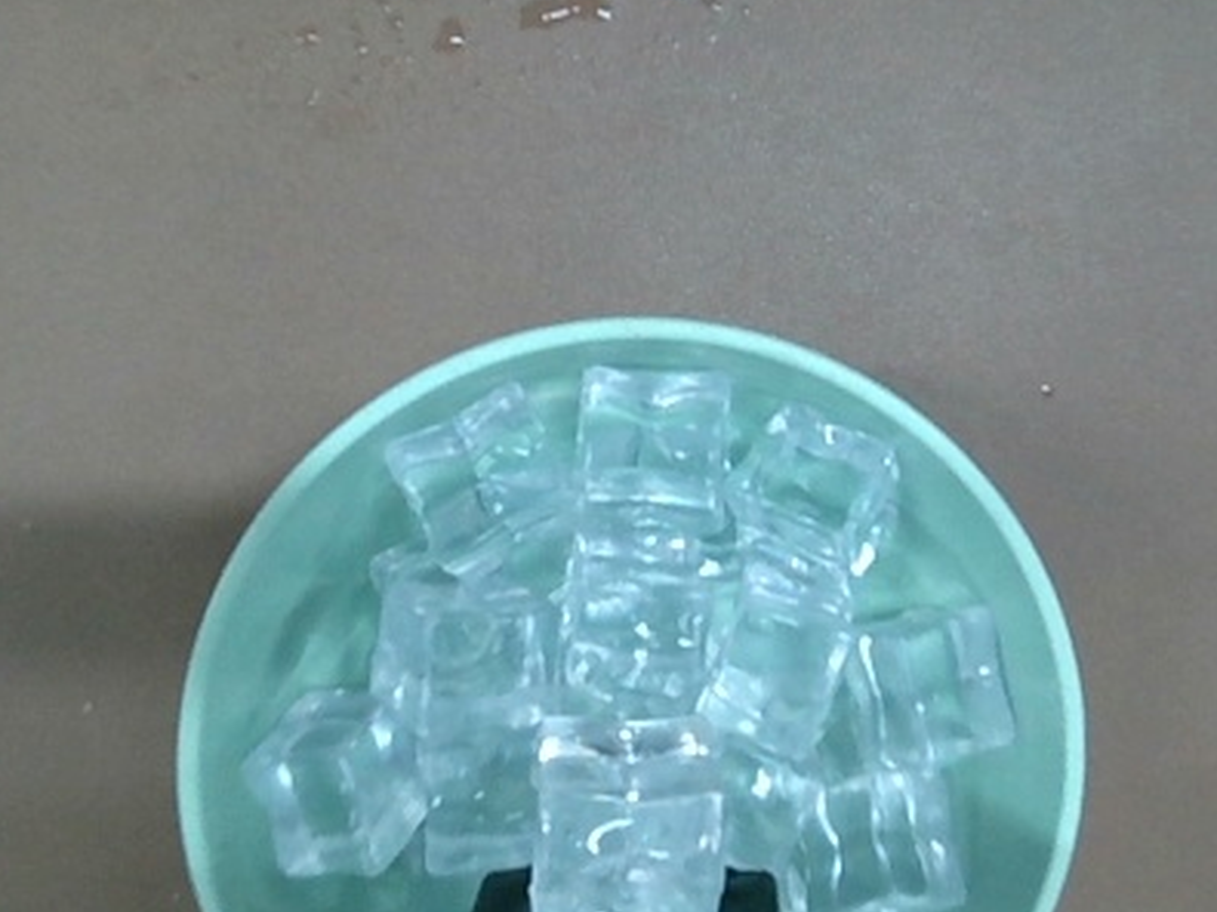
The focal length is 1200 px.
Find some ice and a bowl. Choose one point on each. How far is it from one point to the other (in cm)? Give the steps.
Ice: at (340, 790), depth ≈ 18.4 cm
Bowl: at (291, 614), depth ≈ 17.8 cm
Offset across the image ≈ 2.8 cm
Depth offset = 18.4 - 17.8 = 0.6 cm
Straight-line distance = sqrt(offset across the image^2 + depth offset^2) = sqrt(2.8^2 + 0.6^2) = 2.9 cm
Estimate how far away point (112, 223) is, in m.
0.212
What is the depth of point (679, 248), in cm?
22.0
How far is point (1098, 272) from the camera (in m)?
0.227
